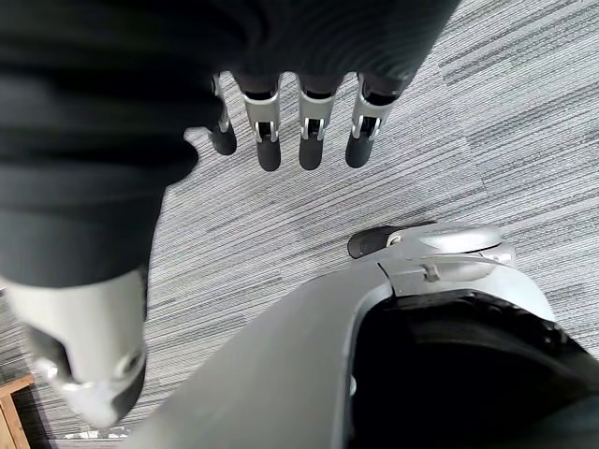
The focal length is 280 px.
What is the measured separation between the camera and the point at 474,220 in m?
0.514

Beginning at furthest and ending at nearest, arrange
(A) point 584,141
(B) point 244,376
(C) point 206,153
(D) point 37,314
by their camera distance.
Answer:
(C) point 206,153 > (A) point 584,141 > (B) point 244,376 > (D) point 37,314

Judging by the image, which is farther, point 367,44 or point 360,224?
point 360,224

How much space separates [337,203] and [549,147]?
14.48 inches

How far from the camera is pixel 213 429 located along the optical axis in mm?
76

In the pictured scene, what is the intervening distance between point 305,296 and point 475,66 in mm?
572

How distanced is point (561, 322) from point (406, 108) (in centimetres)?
46.7

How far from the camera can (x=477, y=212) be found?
51.2cm

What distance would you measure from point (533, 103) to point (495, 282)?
0.486 m

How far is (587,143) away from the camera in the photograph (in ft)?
1.487

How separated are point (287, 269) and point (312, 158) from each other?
1.528ft

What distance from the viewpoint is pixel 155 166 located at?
5.4cm

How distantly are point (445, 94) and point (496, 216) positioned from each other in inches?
9.40

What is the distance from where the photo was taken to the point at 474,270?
0.553 feet

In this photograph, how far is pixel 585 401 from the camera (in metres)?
0.080

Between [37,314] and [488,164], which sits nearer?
[37,314]

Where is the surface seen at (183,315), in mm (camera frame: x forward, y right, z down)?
(744, -284, 211)

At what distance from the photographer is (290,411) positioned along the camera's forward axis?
0.075 meters

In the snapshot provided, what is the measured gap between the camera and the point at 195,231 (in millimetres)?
702

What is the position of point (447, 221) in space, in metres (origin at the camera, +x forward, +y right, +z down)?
(0.527, 0.291, -0.027)

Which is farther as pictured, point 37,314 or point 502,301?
point 502,301

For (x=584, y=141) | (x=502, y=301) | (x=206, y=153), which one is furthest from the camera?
(x=206, y=153)

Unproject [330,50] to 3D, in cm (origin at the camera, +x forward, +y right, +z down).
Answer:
(6.6, 0.9, -4.3)
